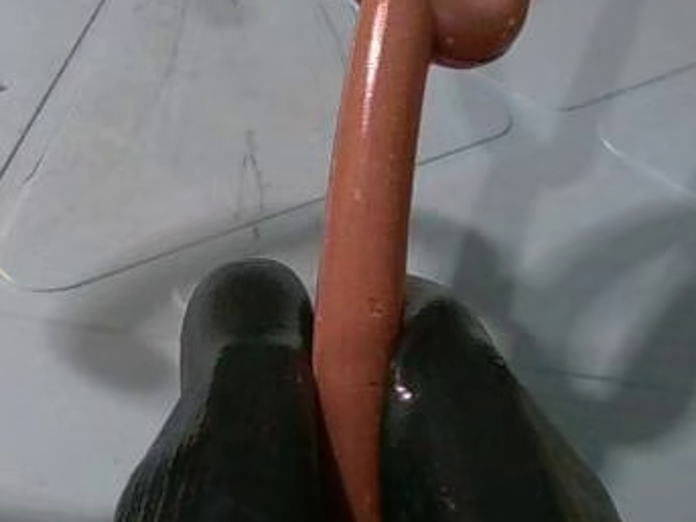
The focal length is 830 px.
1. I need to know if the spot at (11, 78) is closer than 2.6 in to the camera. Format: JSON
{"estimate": false}
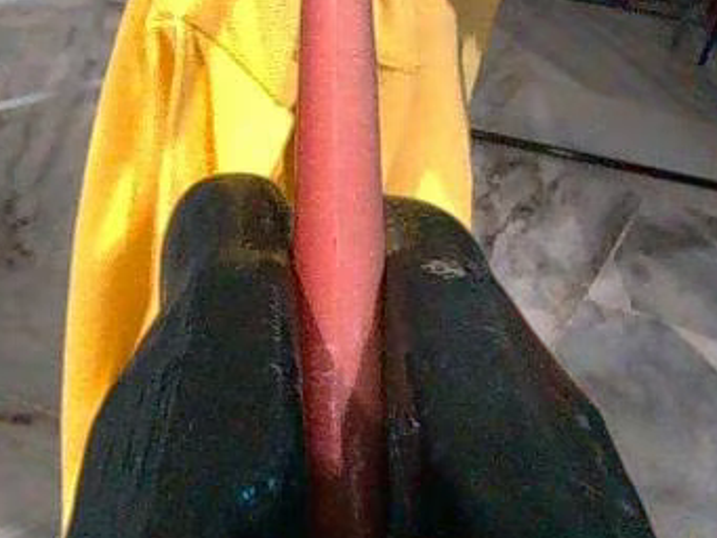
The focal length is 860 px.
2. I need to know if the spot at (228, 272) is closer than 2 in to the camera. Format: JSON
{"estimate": false}
